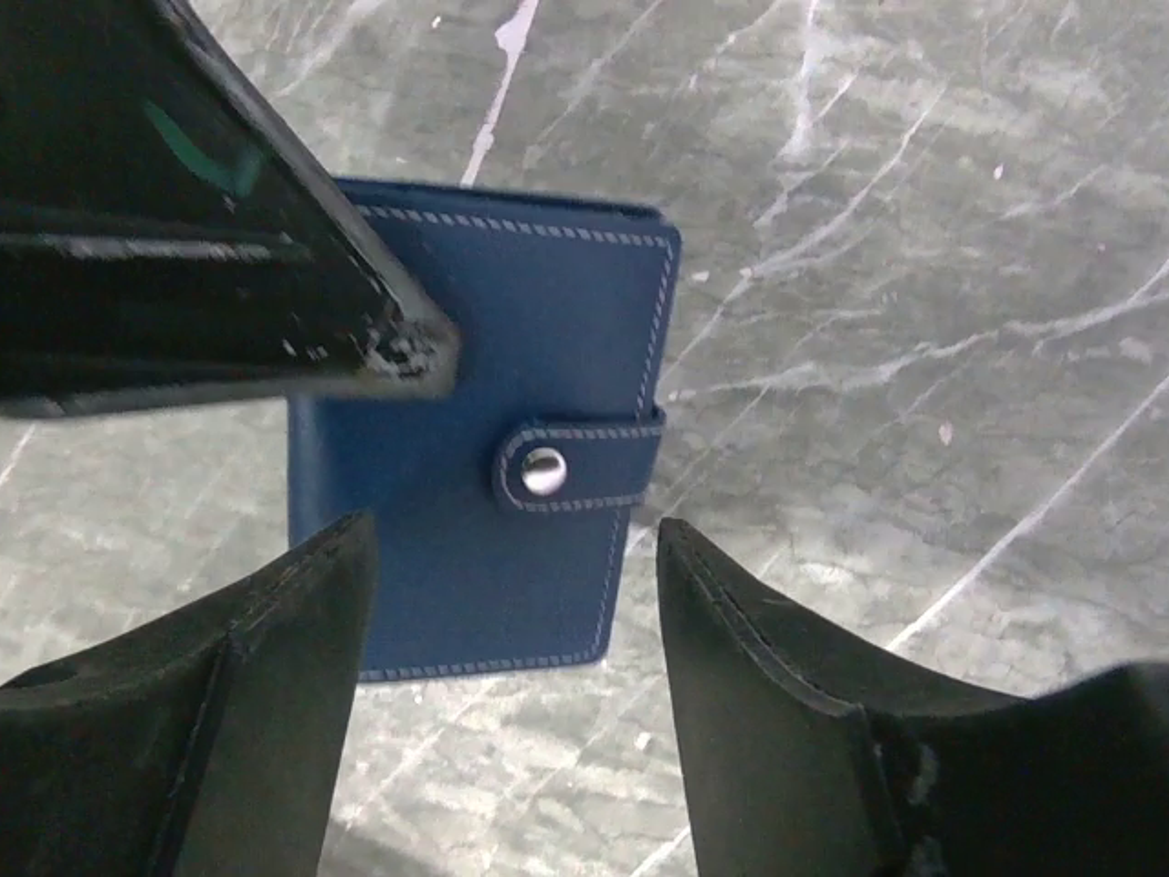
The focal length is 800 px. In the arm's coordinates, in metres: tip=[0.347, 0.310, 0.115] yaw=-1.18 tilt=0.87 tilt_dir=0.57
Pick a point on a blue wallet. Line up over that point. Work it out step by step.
Blue wallet: pixel (497, 474)
Spot straight below the gripper: (537, 520)
Error right in the image ≈ -0.006 m
Error up in the image ≈ 0.011 m
Image right, in the arm's axes = (cos(yaw), sin(yaw)) = (cos(-1.18), sin(-1.18)) = (0.381, -0.925)
Image up, in the arm's axes = (-sin(yaw), cos(yaw)) = (0.925, 0.381)
Move = error right × image right + error up × image up = -0.006 × (0.381, -0.925) + 0.011 × (0.925, 0.381) = (0.008, 0.010) m
Target = tip + move = (0.347, 0.310) + (0.008, 0.010) = (0.355, 0.320) m
Length of the move = √(0.008² + 0.010²) = 0.013 m
Lined up already (within 0.02 m)? 0.013 < 0.02, so yes
